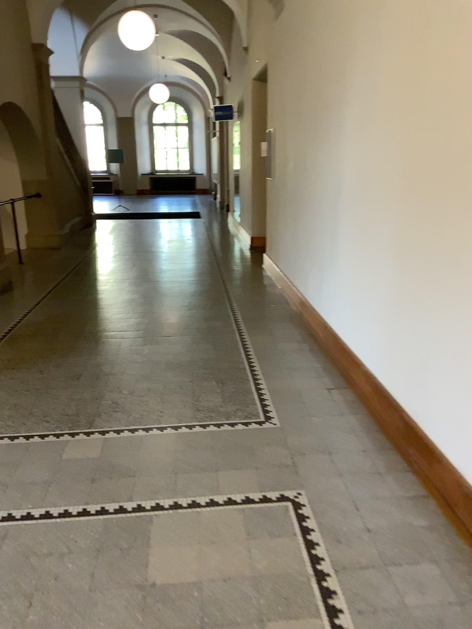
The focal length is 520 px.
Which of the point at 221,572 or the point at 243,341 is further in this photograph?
the point at 243,341

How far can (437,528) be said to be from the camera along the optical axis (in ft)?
7.17

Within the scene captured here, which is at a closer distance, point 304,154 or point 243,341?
point 243,341

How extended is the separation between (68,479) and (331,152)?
285cm

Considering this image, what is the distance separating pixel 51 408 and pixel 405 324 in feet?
7.16

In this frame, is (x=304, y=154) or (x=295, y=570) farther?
(x=304, y=154)

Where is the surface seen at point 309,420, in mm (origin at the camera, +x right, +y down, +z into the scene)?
(442, 666, 3092)

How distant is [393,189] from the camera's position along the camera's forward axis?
9.15ft

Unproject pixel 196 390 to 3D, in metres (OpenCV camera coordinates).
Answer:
(-0.26, 0.56, 3.50)

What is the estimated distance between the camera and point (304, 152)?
477cm

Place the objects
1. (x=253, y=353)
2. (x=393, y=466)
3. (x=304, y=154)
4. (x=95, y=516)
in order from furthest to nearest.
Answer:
(x=304, y=154)
(x=253, y=353)
(x=393, y=466)
(x=95, y=516)

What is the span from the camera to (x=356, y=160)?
3.37m

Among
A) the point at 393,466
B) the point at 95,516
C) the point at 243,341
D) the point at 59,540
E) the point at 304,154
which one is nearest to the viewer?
the point at 59,540

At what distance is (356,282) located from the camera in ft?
11.2

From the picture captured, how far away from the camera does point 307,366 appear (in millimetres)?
3887

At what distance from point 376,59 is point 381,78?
153 millimetres

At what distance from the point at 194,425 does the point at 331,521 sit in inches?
41.7

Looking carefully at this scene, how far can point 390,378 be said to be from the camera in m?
2.88

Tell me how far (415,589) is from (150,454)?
4.68ft

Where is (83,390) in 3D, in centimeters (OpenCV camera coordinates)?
(-102, 56, 352)

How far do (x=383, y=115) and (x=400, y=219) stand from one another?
25.3 inches

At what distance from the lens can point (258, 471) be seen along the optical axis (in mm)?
2602

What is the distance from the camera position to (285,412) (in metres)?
3.19
